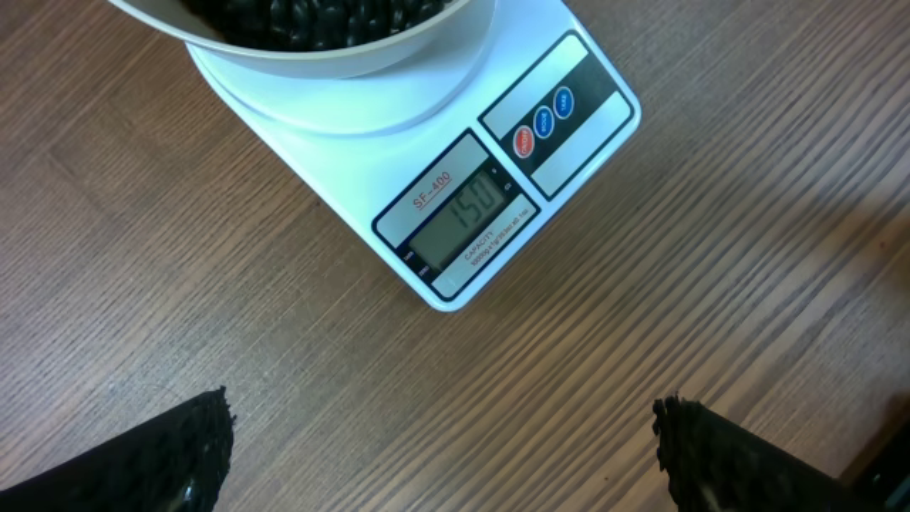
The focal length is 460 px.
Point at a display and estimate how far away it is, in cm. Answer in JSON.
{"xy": [465, 214], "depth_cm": 22.7}
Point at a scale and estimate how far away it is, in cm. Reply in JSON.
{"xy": [447, 147], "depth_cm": 22.1}
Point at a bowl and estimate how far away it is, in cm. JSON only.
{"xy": [356, 61], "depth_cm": 14.4}
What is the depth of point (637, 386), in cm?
26.4
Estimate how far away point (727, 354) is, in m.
0.271
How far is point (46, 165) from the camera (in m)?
0.218
